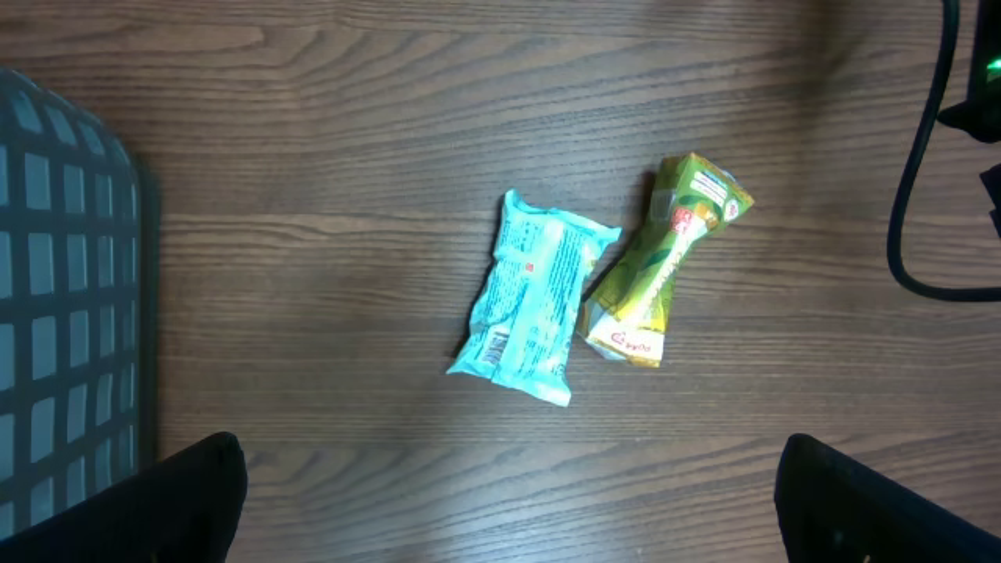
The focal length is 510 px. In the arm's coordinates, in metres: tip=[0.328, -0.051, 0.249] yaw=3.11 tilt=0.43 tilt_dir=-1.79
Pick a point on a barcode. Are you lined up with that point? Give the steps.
Barcode: at (498, 338)
Where the gripper would land: (468, 321)
Error right in the image ≈ 0.018 m
Error up in the image ≈ -0.010 m
Image right, in the arm's axes = (cos(yaw), sin(yaw)) = (cos(3.11), sin(3.11)) = (-1.000, 0.032)
Image up, in the arm's axes = (-sin(yaw), cos(yaw)) = (-0.032, -1.000)
Move = error right × image right + error up × image up = 0.018 × (-1.000, 0.032) + (-0.010) × (-0.032, -1.000) = (-0.018, 0.011) m
Goal = tip + move = (0.328, -0.051) + (-0.018, 0.011) = (0.310, -0.040) m
Length of the move = √((-0.018)² + 0.011²) = 0.021 m
Lined up (within 0.02 m)? 0.021 ≥ 0.02, so no
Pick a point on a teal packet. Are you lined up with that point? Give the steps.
Teal packet: at (551, 244)
Where the gripper would land: (468, 321)
Error right in the image ≈ 0.051 m
Error up in the image ≈ 0.051 m
Image right, in the arm's axes = (cos(yaw), sin(yaw)) = (cos(3.11), sin(3.11)) = (-1.000, 0.032)
Image up, in the arm's axes = (-sin(yaw), cos(yaw)) = (-0.032, -1.000)
Move = error right × image right + error up × image up = 0.051 × (-1.000, 0.032) + 0.051 × (-0.032, -1.000) = (-0.053, -0.049) m
Goal = tip + move = (0.328, -0.051) + (-0.053, -0.049) = (0.275, -0.100) m
Length of the move = √((-0.053)² + (-0.049)²) = 0.072 m
Lined up (within 0.02 m)? 0.072 ≥ 0.02, so no
